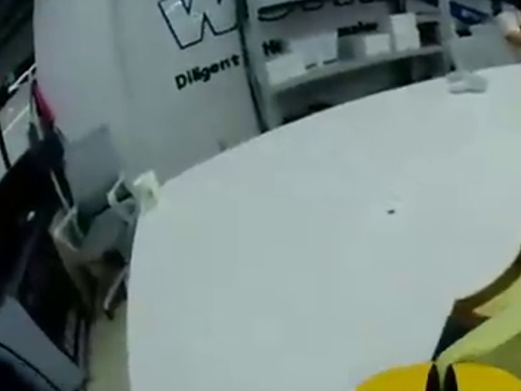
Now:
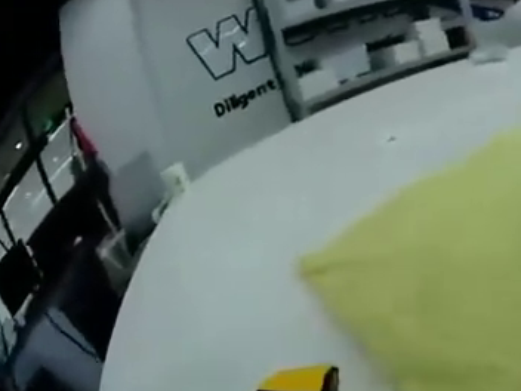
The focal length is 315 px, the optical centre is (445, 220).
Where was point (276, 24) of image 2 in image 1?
[252, 0]
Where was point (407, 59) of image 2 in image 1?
[377, 52]
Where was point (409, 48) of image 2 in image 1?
[380, 40]
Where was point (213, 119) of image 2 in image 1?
[173, 91]
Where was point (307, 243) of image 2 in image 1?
[343, 341]
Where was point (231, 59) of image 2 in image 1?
[200, 29]
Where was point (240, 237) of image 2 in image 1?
[259, 312]
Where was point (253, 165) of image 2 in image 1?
[235, 191]
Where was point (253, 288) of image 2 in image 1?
[304, 383]
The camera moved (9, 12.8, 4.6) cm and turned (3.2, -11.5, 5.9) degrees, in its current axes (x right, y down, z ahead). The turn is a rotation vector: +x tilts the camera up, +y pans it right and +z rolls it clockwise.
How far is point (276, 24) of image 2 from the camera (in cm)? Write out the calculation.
Same point in image 1: (252, 0)
Lens distortion: too large to triangulate
Depth by eye ≈ 142.9 cm
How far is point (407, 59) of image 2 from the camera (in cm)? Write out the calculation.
Same point in image 1: (377, 52)
Lens distortion: too large to triangulate
Depth by eye ≈ 216.5 cm
